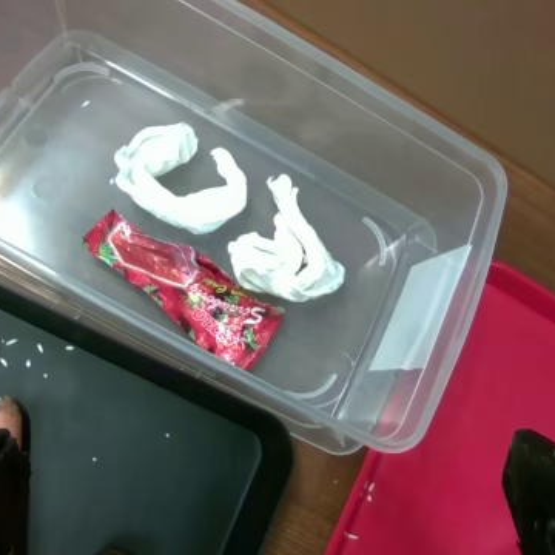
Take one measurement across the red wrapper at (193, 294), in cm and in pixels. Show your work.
True size ≈ 13.4 cm
Edges: (97, 225), (266, 346)
Size in pixels = √((266 − 97)² + (346 − 225)²) = 208 px
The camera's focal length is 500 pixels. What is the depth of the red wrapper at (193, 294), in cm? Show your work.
Depth = focal length × true size / size in pixels = 500 × 13.4 / 208 = 32.2 cm
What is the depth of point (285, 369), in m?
0.334
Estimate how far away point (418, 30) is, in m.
0.374
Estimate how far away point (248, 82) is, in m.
0.336
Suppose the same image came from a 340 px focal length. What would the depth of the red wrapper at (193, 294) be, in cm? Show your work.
Depth = focal length × true size / size in pixels = 340 × 13.4 / 208 = 21.9 cm
